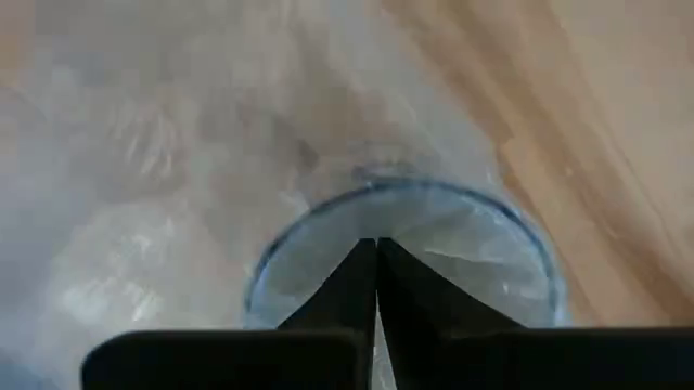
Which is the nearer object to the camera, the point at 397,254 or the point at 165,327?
the point at 397,254

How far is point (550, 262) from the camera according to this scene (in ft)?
0.709

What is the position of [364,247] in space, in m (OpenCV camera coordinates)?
(0.005, 0.014, 0.096)

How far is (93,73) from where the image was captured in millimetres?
168

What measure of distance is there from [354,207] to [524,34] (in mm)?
122

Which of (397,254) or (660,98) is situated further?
(660,98)

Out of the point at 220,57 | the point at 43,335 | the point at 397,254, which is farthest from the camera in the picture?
the point at 43,335

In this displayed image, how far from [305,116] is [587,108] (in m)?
0.149

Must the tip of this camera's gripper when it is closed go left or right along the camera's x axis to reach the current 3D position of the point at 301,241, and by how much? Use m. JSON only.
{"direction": "left", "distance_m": 0.036}

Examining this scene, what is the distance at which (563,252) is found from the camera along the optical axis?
0.705 feet

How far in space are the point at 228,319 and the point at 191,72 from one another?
0.475 feet

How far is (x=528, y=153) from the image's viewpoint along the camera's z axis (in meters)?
0.192

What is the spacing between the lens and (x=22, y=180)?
183 mm

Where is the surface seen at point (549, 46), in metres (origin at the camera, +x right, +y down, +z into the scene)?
(0.101, -0.075, 0.174)

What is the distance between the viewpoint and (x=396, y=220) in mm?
201

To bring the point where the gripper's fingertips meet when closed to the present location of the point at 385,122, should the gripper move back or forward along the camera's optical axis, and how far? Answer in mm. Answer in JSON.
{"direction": "forward", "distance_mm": 74}

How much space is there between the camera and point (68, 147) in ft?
0.586

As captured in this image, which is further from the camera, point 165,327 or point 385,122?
point 165,327

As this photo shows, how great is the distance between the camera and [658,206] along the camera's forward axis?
0.681ft

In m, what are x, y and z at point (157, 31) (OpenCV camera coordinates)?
(-0.088, -0.077, 0.163)

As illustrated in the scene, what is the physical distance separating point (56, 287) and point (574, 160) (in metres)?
0.306

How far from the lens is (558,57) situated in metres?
0.176

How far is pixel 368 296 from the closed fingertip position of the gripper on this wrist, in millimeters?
41

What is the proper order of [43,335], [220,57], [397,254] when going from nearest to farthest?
[397,254] < [220,57] < [43,335]

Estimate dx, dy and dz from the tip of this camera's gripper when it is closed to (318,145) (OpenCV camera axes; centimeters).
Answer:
(-2.5, -4.5, 7.6)

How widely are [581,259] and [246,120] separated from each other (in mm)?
215

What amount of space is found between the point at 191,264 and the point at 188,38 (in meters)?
0.122
